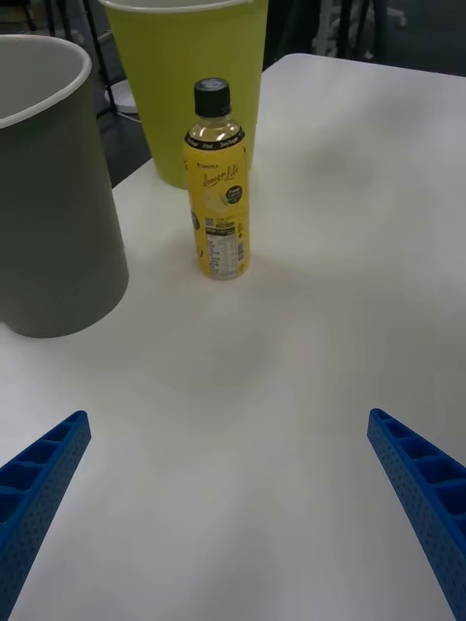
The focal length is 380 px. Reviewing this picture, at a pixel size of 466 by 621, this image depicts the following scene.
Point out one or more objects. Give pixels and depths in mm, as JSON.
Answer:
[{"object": "plastic bottle", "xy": [218, 185], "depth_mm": 352}, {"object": "green bin", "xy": [185, 86], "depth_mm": 448}, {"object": "gray bin", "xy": [48, 195], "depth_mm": 293}]

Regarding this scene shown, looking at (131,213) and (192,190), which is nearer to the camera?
(192,190)

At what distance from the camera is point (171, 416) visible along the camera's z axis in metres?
0.350

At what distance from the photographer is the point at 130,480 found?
31.6cm

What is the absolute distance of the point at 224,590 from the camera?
26.7 centimetres

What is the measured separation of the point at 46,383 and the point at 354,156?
559mm

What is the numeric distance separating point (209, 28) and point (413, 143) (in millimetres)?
408

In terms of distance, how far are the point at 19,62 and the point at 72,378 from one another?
30.7cm

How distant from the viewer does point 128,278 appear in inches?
18.21

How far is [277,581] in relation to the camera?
268 mm

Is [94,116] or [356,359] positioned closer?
[94,116]

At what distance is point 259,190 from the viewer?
56.8cm

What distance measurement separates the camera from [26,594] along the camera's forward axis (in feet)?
0.885

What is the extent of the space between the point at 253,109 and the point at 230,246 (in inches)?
9.34

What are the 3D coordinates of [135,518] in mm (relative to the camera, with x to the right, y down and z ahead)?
(-76, 163, 298)

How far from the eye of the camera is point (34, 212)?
0.965ft

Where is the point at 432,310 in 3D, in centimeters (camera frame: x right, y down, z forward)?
(22.0, -0.3, 41.6)

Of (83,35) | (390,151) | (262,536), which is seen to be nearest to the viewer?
(262,536)
